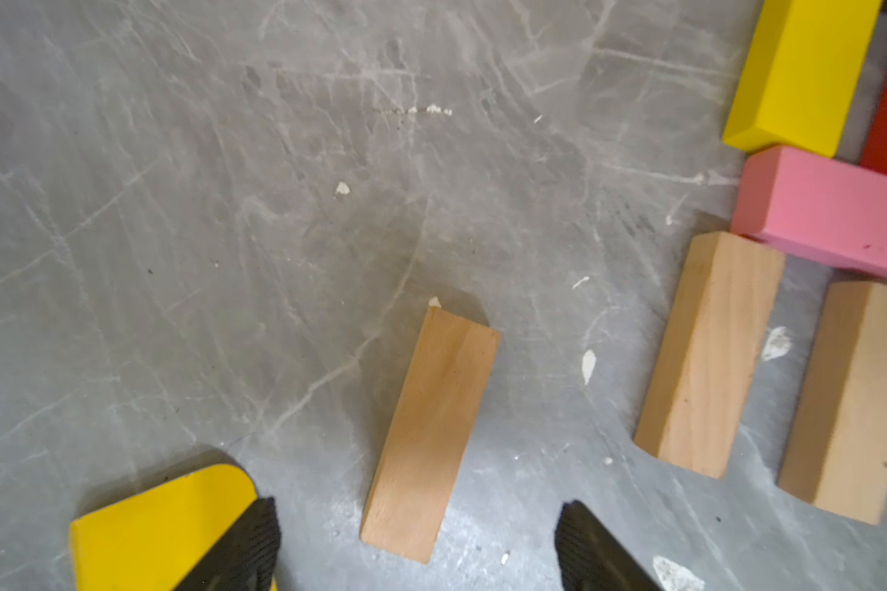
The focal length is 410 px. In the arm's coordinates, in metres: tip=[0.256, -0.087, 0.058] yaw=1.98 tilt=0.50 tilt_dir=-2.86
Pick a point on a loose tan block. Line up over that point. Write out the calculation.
Loose tan block: pixel (429, 432)
Where the gripper would land: (403, 463)
Error right in the image ≈ 0.008 m
Error up in the image ≈ 0.009 m
Image right, in the arm's axes = (cos(yaw), sin(yaw)) = (cos(1.98), sin(1.98)) = (-0.398, 0.917)
Image up, in the arm's axes = (-sin(yaw), cos(yaw)) = (-0.917, -0.398)
Move = error right * image right + error up * image up = 0.008 * (-0.398, 0.917) + 0.009 * (-0.917, -0.398) = (-0.011, 0.004) m
New position = tip + move = (0.256, -0.087) + (-0.011, 0.004) = (0.245, -0.083) m
Distance to move = sqrt((-0.011)^2 + 0.004^2) = 0.012 m
Lined up before the move (within 0.02 m)? 0.012 < 0.02, so yes
